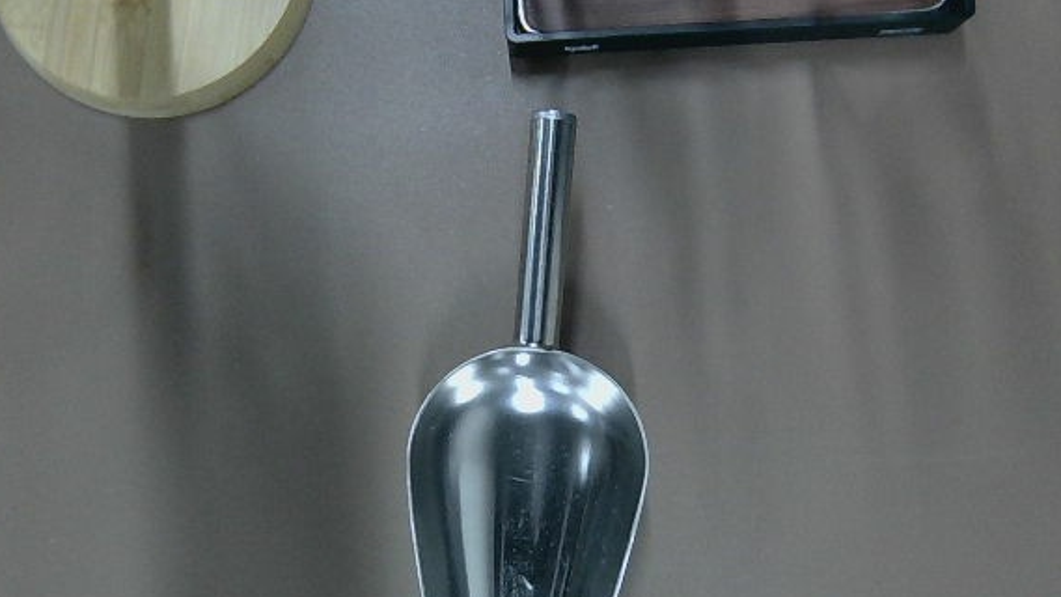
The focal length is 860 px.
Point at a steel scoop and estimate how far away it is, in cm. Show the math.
Location: (530, 532)
Opposite edges: (429, 394), (627, 394)
Size in pixels = 627 - 429 = 198 px
Real size ≈ 8.0 cm
Distance = focal length * real size / size in pixels = 860 * 8.0 / 198 = 34.7 cm
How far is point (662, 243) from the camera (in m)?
0.394
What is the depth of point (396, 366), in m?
0.390
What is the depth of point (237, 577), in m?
0.382
